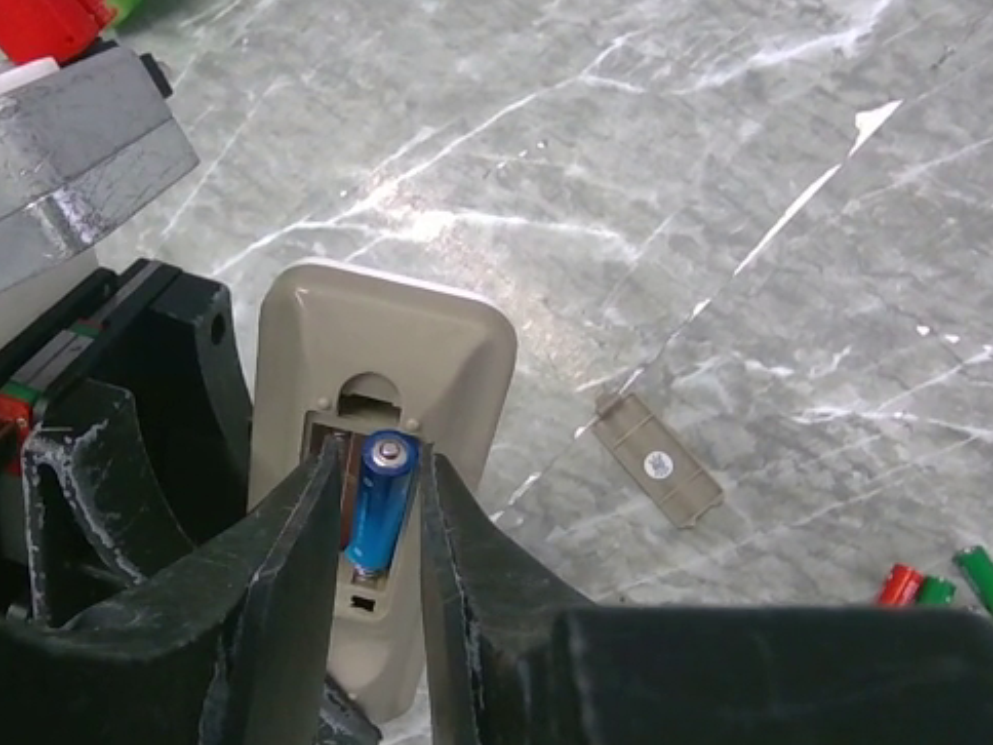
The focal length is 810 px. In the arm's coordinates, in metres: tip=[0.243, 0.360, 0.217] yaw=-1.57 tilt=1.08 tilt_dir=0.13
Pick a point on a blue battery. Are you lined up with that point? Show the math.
Blue battery: pixel (392, 450)
Where the gripper would land if lowered straight down: (380, 469)
Gap right in the picture ≈ 0.002 m
Gap up in the picture ≈ 0.003 m
Picture right, in the arm's axes = (cos(yaw), sin(yaw)) = (cos(-1.57), sin(-1.57)) = (0.001, -1.000)
Picture up, in the arm's axes = (-sin(yaw), cos(yaw)) = (1.000, 0.001)
Move = gap right × picture right + gap up × picture up = 0.002 × (0.001, -1.000) + 0.003 × (1.000, 0.001) = (0.003, -0.002) m
Target = tip + move = (0.243, 0.360) + (0.003, -0.002) = (0.246, 0.358) m
Distance to move = √(0.003² + (-0.002)²) = 0.004 m
Lined up (within 0.02 m)? 0.004 < 0.02, so yes
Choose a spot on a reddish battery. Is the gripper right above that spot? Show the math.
Reddish battery: pixel (903, 583)
Where the gripper would land if lowered straight down: (380, 469)
Gap right in the picture ≈ 0.146 m
Gap up in the picture ≈ -0.032 m
Picture right, in the arm's axes = (cos(yaw), sin(yaw)) = (cos(-1.57), sin(-1.57)) = (0.001, -1.000)
Picture up, in the arm's axes = (-sin(yaw), cos(yaw)) = (1.000, 0.001)
Move = gap right × picture right + gap up × picture up = 0.146 × (0.001, -1.000) + (-0.032) × (1.000, 0.001) = (-0.032, -0.146) m
Target = tip + move = (0.243, 0.360) + (-0.032, -0.146) = (0.211, 0.214) m
Distance to move = √((-0.032)² + (-0.146)²) = 0.149 m
Lined up (within 0.02 m)? 0.149 ≥ 0.02, so no
